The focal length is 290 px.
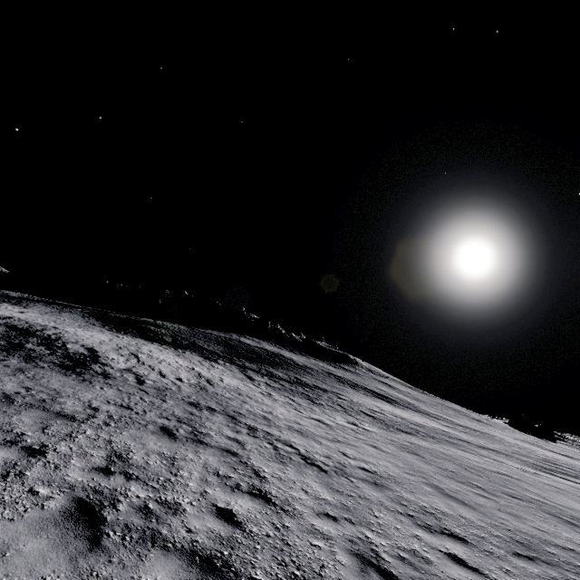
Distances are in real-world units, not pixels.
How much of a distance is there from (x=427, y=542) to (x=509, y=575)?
1311 millimetres

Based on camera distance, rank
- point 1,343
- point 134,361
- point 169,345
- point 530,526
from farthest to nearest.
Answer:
point 169,345 > point 134,361 > point 1,343 > point 530,526

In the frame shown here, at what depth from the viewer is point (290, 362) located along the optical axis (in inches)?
1718

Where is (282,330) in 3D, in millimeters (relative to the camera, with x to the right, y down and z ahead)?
(-2077, 10873, 78188)

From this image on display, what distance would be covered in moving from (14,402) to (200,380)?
39.5ft

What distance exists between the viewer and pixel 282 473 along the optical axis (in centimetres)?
697

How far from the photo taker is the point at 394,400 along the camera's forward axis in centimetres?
4209

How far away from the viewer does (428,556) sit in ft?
16.1

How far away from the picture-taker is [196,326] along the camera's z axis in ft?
180

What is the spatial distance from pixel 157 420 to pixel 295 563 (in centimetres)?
621

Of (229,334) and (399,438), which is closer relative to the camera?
(399,438)

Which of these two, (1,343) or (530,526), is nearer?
(530,526)

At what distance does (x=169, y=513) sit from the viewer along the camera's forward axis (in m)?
4.32

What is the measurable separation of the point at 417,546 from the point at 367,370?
74933 mm

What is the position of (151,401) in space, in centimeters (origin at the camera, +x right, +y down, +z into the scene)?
(-513, 412, 1077)

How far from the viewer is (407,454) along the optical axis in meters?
12.9

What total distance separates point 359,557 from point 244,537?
1.80 metres

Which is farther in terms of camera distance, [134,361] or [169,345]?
[169,345]

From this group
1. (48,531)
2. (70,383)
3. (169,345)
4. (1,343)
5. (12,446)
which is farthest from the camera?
(169,345)

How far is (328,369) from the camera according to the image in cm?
5150

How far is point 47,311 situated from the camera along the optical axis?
32.2 metres

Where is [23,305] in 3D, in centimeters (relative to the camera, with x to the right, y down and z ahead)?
(-2893, 172, 3144)

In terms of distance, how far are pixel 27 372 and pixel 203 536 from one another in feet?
34.8
